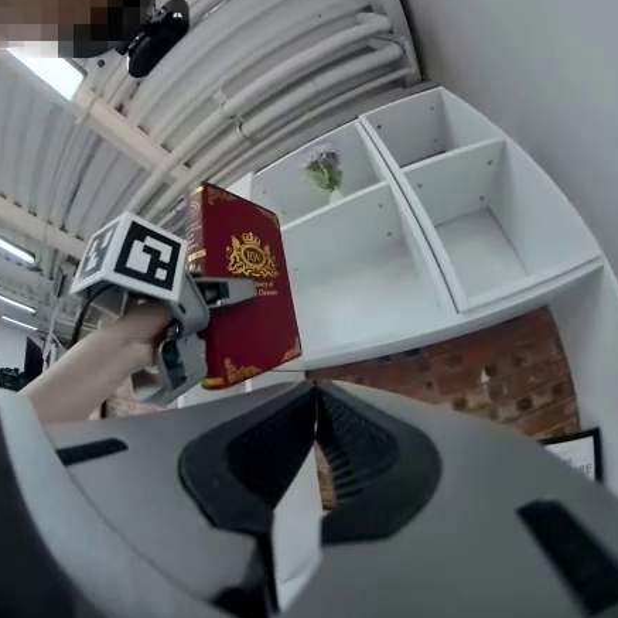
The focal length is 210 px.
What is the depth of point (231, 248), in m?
0.282
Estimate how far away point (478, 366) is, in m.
0.459
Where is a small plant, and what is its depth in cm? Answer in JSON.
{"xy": [324, 161], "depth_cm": 58.5}
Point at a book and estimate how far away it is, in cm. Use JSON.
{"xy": [251, 338], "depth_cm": 26.5}
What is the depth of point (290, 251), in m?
0.608
